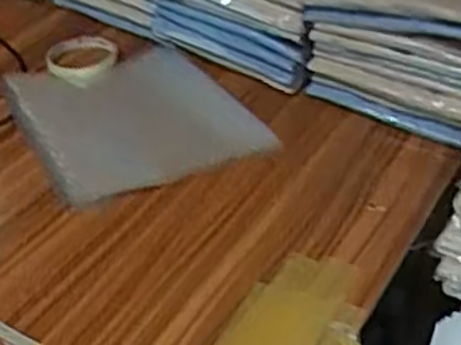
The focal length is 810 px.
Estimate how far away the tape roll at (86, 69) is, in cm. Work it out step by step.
Endpoints: (50, 74), (113, 42)
Real size ≈ 9.1 cm
Apparent size = sqrt((113 - 50)^2 + (74 - 42)^2) = 71 px
Distance = focal length * real size / apparent size = 810 * 9.1 / 71 = 103.8 cm
